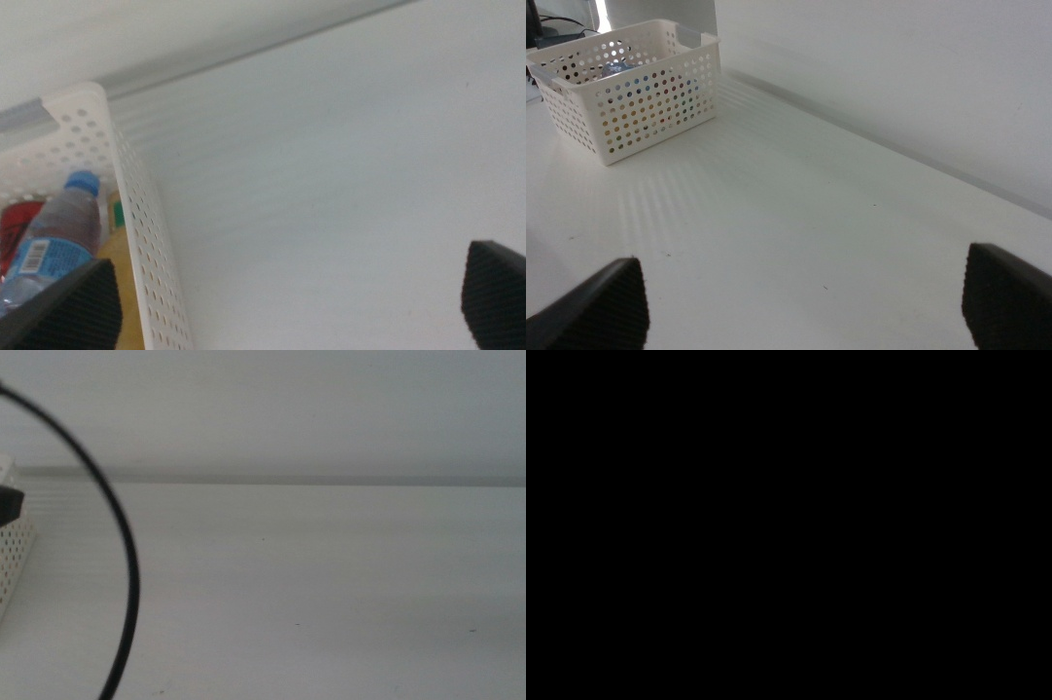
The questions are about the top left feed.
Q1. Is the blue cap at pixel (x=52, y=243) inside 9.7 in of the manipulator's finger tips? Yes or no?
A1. no

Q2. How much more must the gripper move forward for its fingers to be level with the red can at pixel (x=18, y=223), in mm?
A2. 300

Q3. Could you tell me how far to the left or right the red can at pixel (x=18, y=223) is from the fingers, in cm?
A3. 25.7 left

